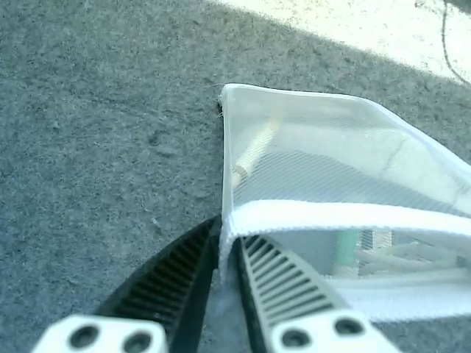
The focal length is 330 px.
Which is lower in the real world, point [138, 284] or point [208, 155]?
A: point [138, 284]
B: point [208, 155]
B
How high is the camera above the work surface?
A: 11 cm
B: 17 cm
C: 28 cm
C
